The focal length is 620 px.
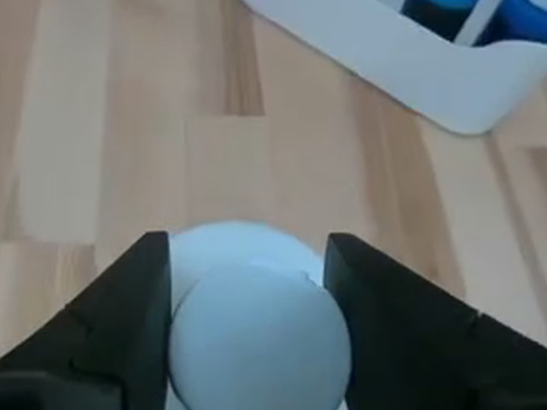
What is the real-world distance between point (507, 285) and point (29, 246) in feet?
0.761

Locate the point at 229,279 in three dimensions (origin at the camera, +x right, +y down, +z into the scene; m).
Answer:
(-0.007, 0.011, 0.092)

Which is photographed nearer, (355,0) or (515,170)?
(355,0)

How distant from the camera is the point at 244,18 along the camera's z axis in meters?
0.382

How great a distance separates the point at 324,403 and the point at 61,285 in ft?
0.690

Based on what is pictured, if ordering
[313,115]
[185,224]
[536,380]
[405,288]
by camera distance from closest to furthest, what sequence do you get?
[536,380], [405,288], [185,224], [313,115]

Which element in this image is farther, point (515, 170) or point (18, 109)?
point (515, 170)

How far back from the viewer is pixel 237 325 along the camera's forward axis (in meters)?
0.090

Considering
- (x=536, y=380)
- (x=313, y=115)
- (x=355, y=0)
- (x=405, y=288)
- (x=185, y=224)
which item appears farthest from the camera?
(x=313, y=115)

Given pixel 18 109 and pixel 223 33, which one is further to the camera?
pixel 223 33

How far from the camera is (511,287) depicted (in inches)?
12.63

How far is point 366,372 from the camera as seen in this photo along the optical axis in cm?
9.3

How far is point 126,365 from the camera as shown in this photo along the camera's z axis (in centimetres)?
6.3

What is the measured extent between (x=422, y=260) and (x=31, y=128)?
0.210 metres

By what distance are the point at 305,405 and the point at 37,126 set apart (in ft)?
0.872

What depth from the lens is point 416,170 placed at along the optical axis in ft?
1.134

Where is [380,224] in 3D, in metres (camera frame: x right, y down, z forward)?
(0.053, 0.009, 0.324)

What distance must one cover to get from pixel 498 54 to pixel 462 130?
64 mm

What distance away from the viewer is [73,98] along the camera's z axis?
32.5 centimetres

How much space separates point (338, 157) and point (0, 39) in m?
0.204

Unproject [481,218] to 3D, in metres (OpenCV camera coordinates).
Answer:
(0.108, 0.006, 0.338)

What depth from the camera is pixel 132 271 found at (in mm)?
86

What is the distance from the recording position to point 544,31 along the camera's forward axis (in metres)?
0.310
